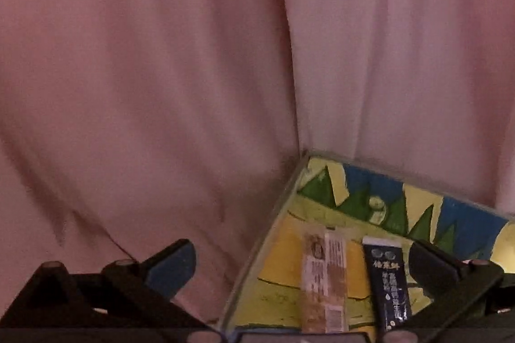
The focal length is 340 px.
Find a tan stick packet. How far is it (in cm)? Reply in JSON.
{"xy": [325, 281], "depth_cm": 26.7}
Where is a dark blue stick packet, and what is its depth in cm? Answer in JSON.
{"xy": [386, 286], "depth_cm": 29.5}
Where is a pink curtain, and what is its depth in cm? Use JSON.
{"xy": [142, 52], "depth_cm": 23.0}
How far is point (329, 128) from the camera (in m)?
0.371
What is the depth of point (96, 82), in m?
0.213
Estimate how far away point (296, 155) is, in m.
0.389
